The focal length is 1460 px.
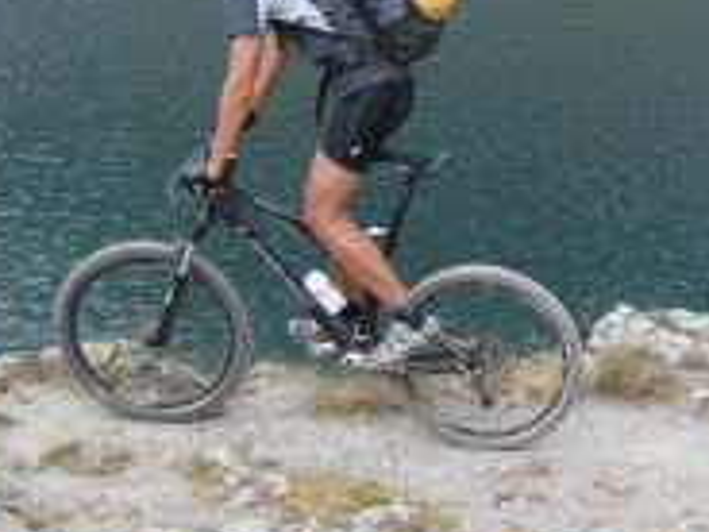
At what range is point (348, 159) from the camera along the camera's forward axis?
10400mm

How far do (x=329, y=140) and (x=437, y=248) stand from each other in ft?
52.6

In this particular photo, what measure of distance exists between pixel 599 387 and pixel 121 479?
152 inches

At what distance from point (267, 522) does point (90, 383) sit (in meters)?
2.48

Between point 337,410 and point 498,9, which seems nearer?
point 337,410

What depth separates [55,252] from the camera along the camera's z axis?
2761cm

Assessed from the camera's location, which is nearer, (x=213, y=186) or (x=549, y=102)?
(x=213, y=186)

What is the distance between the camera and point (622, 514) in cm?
1035

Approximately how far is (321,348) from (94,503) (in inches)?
74.6

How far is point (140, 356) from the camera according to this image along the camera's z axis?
12515 mm

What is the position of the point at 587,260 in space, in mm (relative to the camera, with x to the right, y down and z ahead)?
(4085, -88, 25686)

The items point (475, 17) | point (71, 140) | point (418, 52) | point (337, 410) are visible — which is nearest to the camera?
point (418, 52)

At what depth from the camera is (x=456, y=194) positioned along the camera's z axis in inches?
1113

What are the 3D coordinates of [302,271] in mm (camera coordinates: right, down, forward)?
(-369, 38, 11379)

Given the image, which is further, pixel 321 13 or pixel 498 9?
pixel 498 9

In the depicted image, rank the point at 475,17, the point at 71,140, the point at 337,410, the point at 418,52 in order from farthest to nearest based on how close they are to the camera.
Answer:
the point at 475,17
the point at 71,140
the point at 337,410
the point at 418,52

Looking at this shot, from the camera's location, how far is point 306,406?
12121mm

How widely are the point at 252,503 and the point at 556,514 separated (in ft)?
7.06

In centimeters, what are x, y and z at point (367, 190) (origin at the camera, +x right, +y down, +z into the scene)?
(28, -142, 2805)

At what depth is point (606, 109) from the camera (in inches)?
1242

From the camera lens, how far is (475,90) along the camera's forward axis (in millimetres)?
33055

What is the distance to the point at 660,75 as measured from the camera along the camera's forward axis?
109 ft

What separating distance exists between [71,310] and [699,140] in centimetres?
2017
